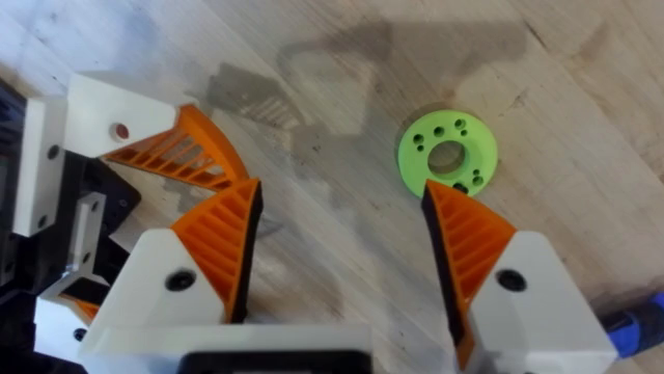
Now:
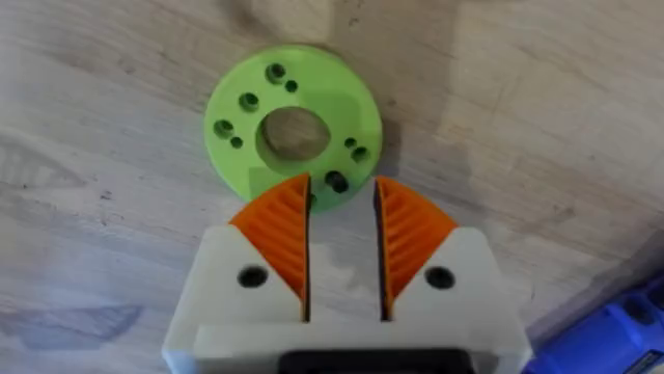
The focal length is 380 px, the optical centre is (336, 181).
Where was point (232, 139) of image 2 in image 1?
[419, 146]
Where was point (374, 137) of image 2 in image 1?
[489, 174]
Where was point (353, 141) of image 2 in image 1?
[477, 172]
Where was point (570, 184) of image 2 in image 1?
[571, 244]
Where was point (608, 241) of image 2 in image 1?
[579, 289]
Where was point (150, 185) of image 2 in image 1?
[346, 153]
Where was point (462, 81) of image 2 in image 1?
[539, 164]
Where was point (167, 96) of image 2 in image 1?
[389, 110]
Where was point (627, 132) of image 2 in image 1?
[610, 225]
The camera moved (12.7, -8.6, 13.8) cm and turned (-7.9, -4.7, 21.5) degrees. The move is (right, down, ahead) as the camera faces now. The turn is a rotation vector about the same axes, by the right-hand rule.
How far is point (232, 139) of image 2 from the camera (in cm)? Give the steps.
In image 1: (419, 146)
Lens distortion: small
With the camera's turn undone = (419, 146) rotated by (7.9, 4.7, -21.5) degrees = (425, 56)
Parallax in x = 425 - 232 = 193 px
Pixels from centre = 425 - 336 = 89 px
Depth = (focal length · move right - pixels from centre · move ahead) / parallax = (380 · 12.7 - 89 · 13.8) / 193 = (4826 - 1228.2) / 193 = 3597.8 / 193 = 18.6 cm
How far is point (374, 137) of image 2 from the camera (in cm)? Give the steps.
In image 1: (489, 174)
Lens distortion: small
With the camera's turn undone = (489, 174) rotated by (7.9, 4.7, -21.5) degrees = (506, 56)
Parallax in x = 506 - 374 = 132 px
Pixels from centre = 506 - 336 = 170 px
Depth = (focal length · move right - pixels from centre · move ahead) / parallax = (380 · 12.7 - 170 · 13.8) / 132 = (4826 - 2346) / 132 = 2480 / 132 = 18.8 cm
